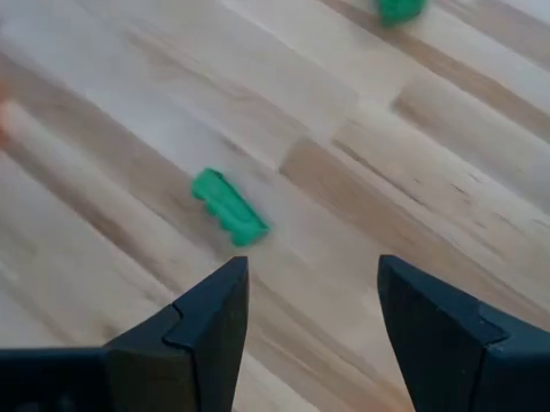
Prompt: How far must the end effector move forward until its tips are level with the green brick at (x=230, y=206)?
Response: 16.8 cm

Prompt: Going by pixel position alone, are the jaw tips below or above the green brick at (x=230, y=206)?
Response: below

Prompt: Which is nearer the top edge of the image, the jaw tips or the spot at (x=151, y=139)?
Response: the spot at (x=151, y=139)

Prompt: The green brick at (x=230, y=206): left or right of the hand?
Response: left

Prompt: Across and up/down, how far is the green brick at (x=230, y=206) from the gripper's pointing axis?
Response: 5.0 cm to the left, 4.3 cm down

